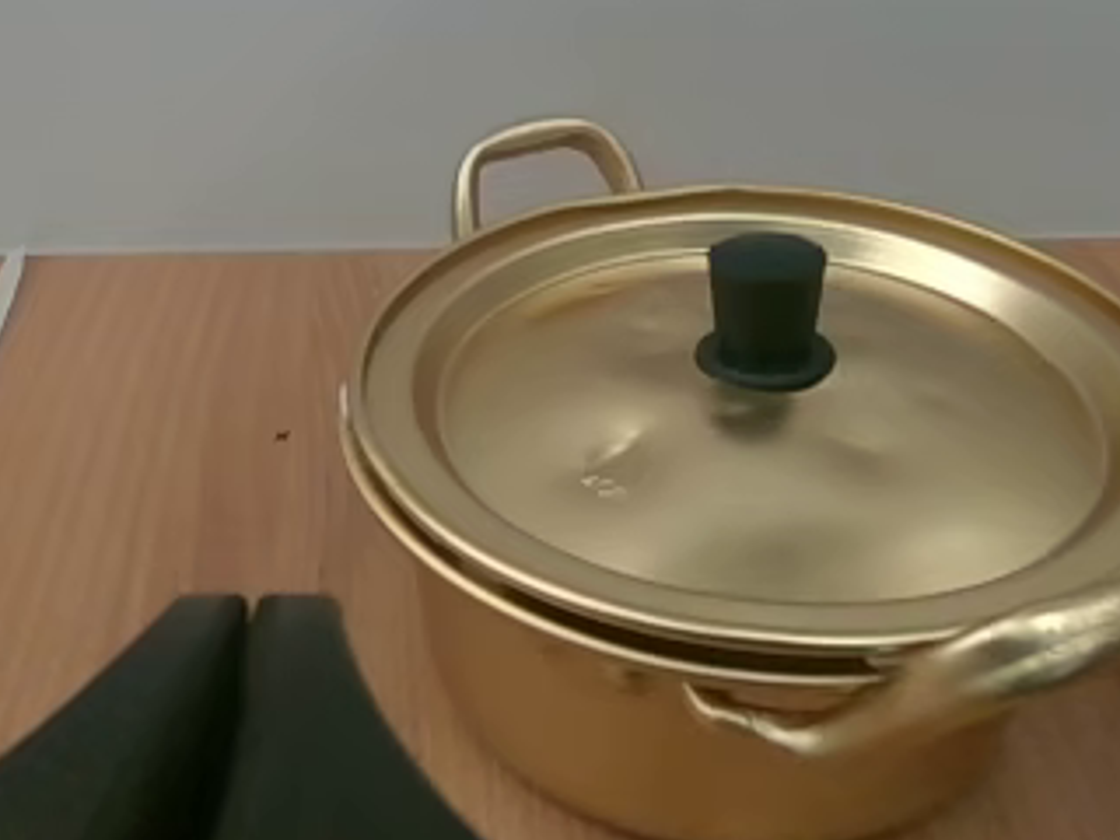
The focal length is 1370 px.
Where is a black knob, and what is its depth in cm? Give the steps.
Pixel: (768, 274)
Opposite edges: (766, 236), (766, 390)
Span in the image = 390 − 236 = 154 px
Real span ≈ 3.1 cm
Distance = focal length × real span ÷ span in the image = 1370 × 3.1 ÷ 154 = 27.6 cm
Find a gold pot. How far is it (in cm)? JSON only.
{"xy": [775, 484], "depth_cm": 25.2}
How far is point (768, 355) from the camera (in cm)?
27.3
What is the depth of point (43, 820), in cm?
7.6
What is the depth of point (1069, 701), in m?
0.300
